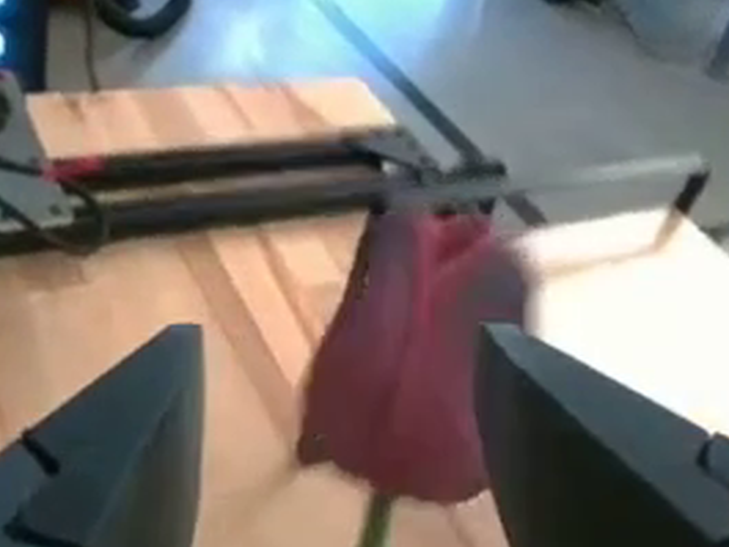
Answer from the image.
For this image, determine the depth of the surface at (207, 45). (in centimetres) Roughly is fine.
Approximately 253 centimetres
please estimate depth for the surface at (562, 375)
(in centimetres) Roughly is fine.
Approximately 9 centimetres
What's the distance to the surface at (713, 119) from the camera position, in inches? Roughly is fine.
Approximately 114 inches
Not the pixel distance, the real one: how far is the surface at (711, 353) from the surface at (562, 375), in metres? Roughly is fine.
Approximately 0.35 metres
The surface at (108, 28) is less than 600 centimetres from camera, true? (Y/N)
Y
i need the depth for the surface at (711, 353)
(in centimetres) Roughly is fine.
Approximately 41 centimetres
